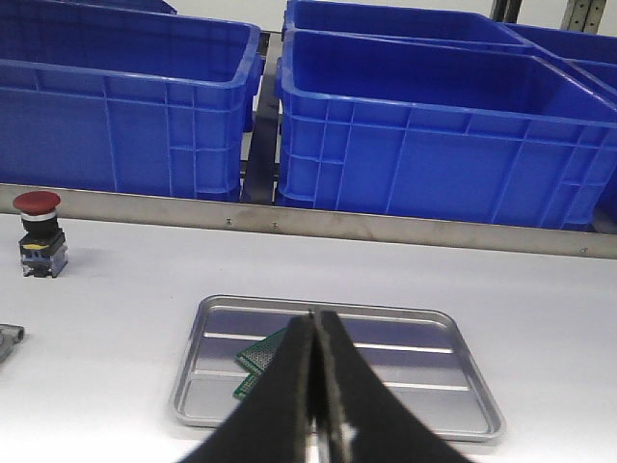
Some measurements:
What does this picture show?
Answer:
A dark gripper reaches over a shallow grey tray holding a green item on a white surface, with a red-topped object to the left and blue bins behind.
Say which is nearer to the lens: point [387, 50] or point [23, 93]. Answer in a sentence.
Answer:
In the depth comparison of point [387, 50] and point [23, 93], the closer one is point [23, 93].
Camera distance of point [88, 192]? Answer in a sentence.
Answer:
Relative to the camera, point [88, 192] sits at a depth of 56.8cm.
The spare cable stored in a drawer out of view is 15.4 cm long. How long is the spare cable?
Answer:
15.4 cm
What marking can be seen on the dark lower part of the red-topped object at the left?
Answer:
It has small, pale printed markings on its dark surface.
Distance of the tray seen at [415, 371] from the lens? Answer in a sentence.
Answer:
From the lens, the tray seen at [415, 371] is about 38.9cm away.
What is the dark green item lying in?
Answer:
A shallow grey tray
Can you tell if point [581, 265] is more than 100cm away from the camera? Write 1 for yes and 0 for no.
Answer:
0
